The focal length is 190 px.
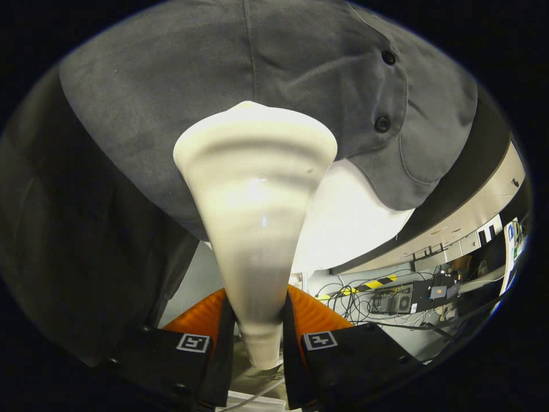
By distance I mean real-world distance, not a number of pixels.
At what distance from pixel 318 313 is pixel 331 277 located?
1074mm

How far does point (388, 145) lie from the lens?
0.139 m

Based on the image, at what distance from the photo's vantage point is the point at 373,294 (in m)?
0.954

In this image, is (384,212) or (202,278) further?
(202,278)

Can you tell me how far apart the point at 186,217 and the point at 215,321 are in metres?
0.115

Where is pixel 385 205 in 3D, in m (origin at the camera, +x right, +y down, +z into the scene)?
(0.142, -0.003, 0.210)

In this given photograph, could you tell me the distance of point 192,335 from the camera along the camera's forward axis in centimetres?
5.9

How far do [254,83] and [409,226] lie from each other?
422mm

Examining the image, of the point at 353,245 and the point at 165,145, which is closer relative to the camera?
the point at 165,145

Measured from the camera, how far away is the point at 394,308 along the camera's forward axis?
672 millimetres

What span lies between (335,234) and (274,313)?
0.539 feet

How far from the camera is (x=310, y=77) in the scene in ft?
0.295

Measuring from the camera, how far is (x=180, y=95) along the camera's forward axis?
0.084m

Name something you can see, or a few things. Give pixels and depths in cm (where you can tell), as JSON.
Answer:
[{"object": "steamer", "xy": [255, 217]}, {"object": "shirt", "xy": [253, 86], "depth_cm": 9.1}]

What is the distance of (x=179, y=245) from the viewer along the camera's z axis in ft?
3.427

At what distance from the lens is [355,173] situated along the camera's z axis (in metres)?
0.169

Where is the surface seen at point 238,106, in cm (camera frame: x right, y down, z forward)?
(-2.1, -7.2, 9.9)
